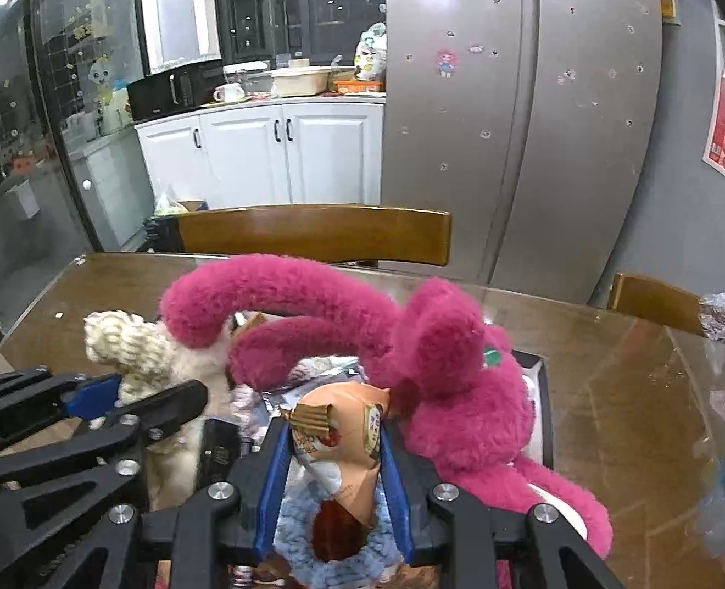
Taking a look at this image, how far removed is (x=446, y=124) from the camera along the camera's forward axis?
91.9 cm

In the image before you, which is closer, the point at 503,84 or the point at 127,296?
the point at 127,296

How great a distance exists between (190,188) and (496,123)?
154.4 cm

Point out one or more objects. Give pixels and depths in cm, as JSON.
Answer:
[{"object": "orange snack packet", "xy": [344, 442], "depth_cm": 10.6}, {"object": "blue crocheted scrunchie", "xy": [339, 562], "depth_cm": 10.7}, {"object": "big magenta plush bear", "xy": [427, 376], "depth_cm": 10.7}, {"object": "cream scrunchie", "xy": [130, 348], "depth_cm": 10.6}]

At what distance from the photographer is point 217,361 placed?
0.624 feet

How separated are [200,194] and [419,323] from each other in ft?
6.196

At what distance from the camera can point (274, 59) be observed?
152.0cm

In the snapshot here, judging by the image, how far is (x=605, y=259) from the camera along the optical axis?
3.466 feet

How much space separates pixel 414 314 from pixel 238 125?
5.355 feet

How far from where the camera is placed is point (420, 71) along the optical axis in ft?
2.697

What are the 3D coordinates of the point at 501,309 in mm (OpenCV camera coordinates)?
(143, 12, 327)

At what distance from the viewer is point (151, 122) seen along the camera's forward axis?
1.370m

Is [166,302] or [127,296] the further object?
[127,296]

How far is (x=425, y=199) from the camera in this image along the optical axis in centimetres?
109.5

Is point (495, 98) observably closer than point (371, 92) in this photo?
Yes

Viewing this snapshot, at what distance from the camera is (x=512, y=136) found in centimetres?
89.2

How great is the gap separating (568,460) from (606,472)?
4.3 cm

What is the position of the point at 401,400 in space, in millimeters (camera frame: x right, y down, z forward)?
(17, 45, 139)
